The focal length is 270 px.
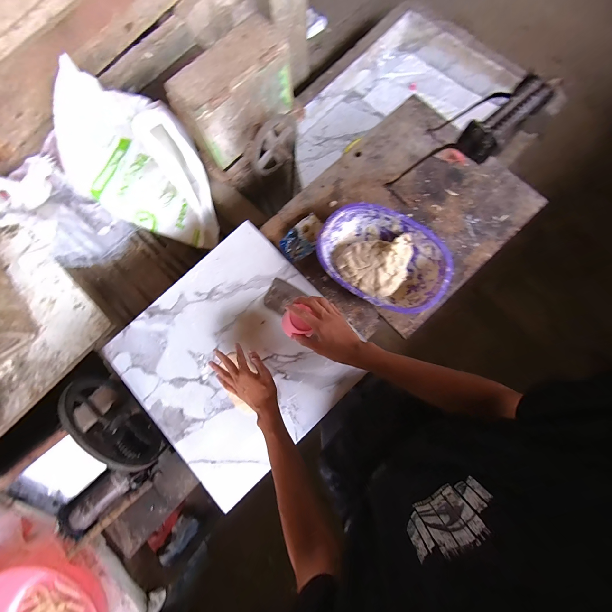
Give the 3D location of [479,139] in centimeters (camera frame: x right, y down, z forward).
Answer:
(30.7, -29.4, 48.6)

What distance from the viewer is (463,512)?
25.0 cm

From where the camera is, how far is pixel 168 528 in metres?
1.279

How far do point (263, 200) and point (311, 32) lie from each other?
5.428 feet

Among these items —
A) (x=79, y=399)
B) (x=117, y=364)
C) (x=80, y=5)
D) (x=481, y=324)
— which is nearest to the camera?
(x=79, y=399)

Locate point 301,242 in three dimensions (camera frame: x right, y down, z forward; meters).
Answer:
(-0.011, -0.161, 0.698)

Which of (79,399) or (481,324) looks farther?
(481,324)

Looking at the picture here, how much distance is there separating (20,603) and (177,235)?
1.197 meters

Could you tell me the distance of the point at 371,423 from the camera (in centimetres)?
53.8

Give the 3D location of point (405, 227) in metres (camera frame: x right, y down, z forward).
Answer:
(0.244, -0.192, 0.671)

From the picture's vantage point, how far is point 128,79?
1.226 m

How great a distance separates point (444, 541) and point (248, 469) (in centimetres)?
49.5

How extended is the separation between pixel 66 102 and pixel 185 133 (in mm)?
510

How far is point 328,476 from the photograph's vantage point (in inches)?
21.63

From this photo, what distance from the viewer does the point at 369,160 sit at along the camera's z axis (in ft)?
2.537

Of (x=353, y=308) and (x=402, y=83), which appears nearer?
(x=353, y=308)

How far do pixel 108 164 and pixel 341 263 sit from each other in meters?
1.011

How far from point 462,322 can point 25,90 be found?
2433 mm

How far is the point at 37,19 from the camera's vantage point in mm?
940

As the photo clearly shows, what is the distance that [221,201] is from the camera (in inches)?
40.64

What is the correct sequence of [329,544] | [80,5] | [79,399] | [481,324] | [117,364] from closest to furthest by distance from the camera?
[329,544] → [79,399] → [117,364] → [80,5] → [481,324]

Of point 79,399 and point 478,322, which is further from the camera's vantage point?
point 478,322

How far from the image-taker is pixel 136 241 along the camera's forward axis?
1.181m
